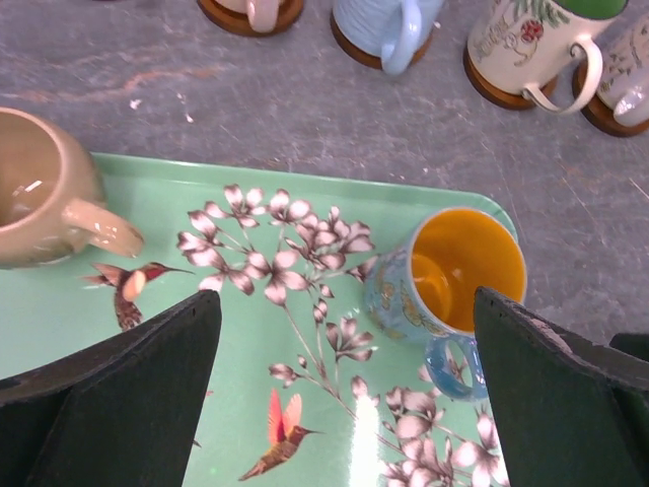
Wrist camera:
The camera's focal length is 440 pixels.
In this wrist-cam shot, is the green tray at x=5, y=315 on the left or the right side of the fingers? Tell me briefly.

Left, that's it.

